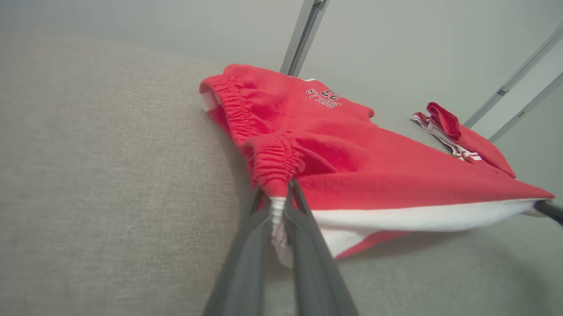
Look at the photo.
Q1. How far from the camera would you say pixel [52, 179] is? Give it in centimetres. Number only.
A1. 12.7

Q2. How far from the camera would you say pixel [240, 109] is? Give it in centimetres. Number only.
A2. 18.8

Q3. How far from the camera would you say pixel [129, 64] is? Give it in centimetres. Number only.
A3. 25.1

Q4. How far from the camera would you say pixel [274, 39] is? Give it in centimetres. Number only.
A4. 62.1

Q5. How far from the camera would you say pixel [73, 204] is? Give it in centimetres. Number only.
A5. 12.3

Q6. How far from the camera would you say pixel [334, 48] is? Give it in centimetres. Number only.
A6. 69.3

